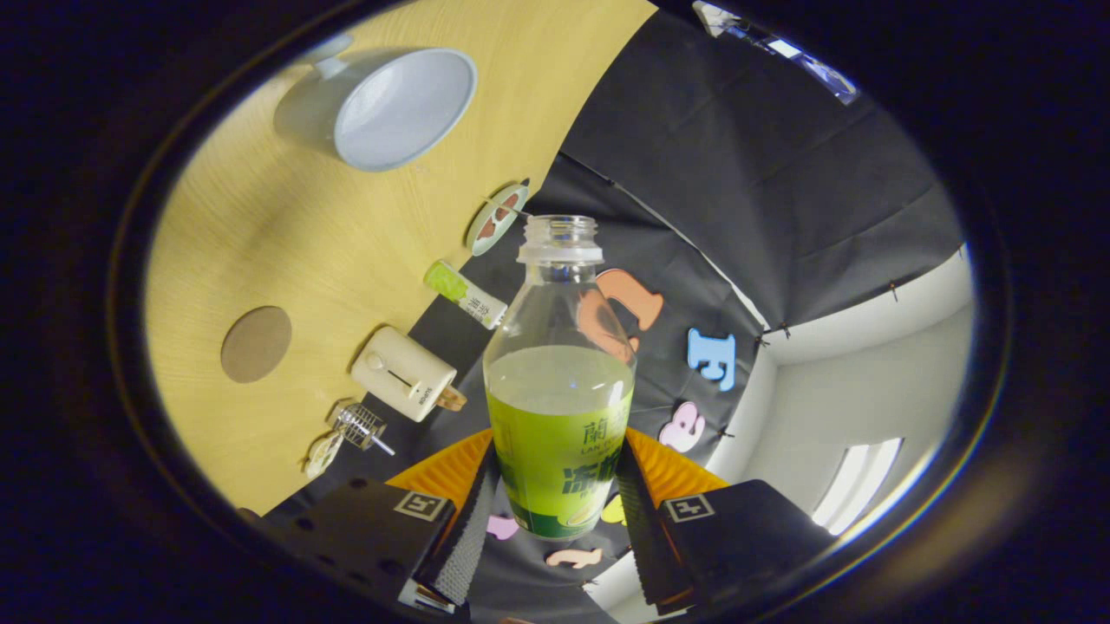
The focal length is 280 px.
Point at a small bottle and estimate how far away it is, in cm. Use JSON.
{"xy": [560, 356], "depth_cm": 9.5}
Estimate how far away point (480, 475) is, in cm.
9.3
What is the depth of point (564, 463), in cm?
9.6
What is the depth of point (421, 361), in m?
0.560
